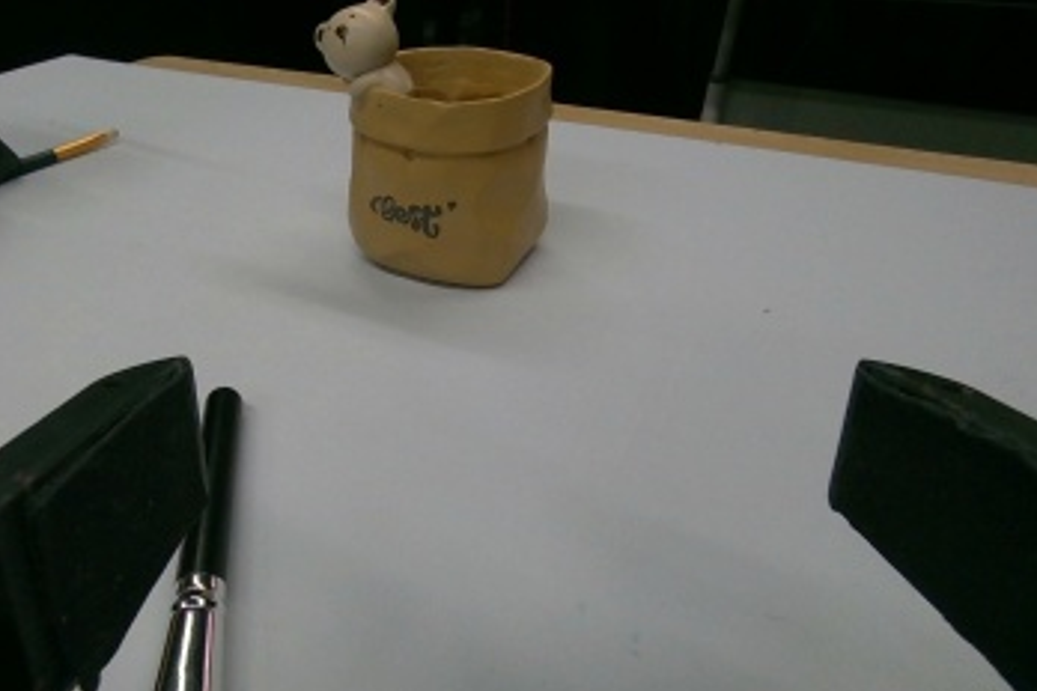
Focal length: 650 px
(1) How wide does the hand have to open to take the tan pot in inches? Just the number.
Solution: 3.0
